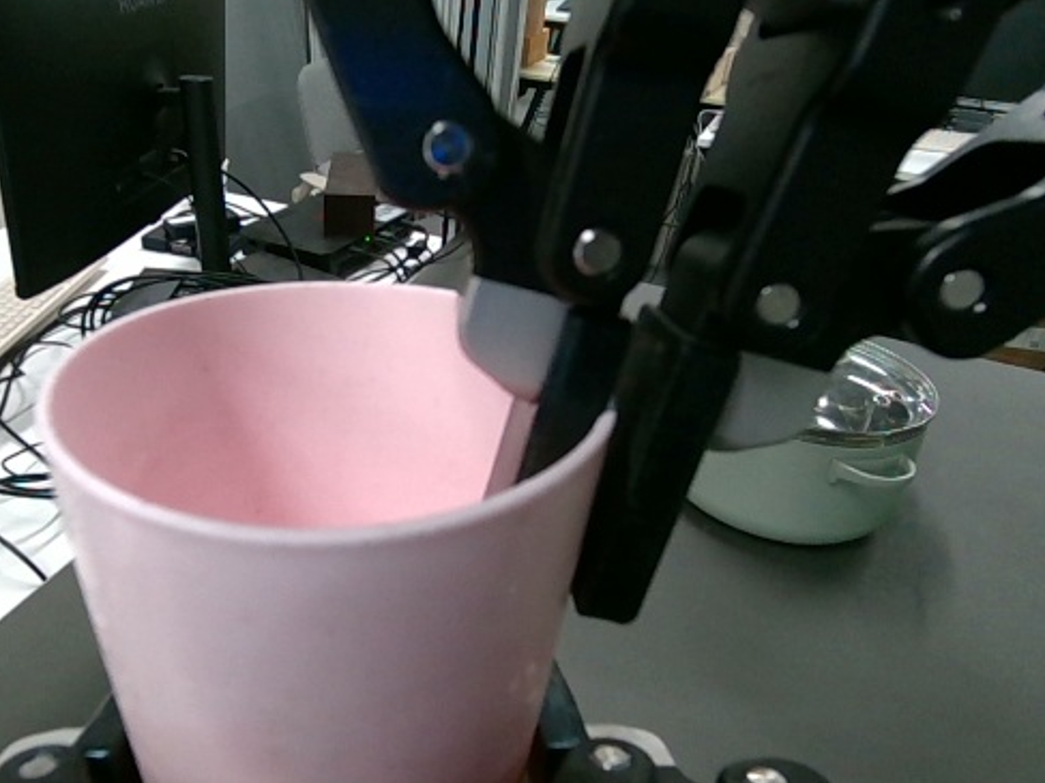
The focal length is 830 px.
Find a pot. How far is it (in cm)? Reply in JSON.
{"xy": [822, 488], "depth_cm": 74.9}
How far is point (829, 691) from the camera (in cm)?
66.8
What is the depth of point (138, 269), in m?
1.31
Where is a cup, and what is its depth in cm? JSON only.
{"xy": [327, 623], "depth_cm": 8.1}
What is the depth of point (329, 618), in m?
0.08
